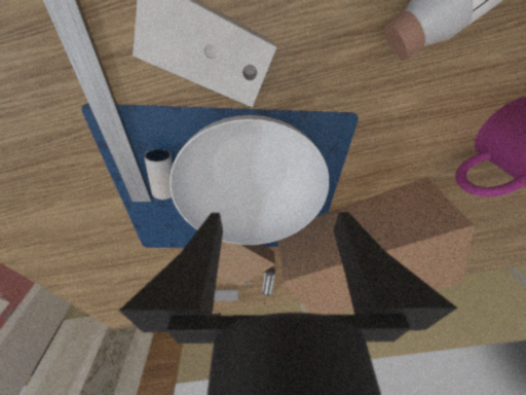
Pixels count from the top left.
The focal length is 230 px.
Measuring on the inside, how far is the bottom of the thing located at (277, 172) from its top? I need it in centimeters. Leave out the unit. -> 4.7
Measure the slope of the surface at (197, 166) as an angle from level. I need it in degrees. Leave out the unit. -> 41
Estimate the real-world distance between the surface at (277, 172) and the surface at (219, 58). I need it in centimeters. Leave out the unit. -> 13.8
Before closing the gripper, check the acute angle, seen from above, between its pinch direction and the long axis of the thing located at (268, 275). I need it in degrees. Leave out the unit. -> 85
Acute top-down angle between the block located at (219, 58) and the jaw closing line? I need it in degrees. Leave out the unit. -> 24
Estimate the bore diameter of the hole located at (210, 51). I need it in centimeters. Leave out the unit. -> 0.9
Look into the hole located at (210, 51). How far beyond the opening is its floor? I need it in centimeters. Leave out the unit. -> 0.3
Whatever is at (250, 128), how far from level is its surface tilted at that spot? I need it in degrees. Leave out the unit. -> 37
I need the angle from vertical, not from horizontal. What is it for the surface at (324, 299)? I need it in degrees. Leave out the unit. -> 90
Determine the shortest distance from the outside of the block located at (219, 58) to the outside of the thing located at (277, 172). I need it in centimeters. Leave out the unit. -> 0.6
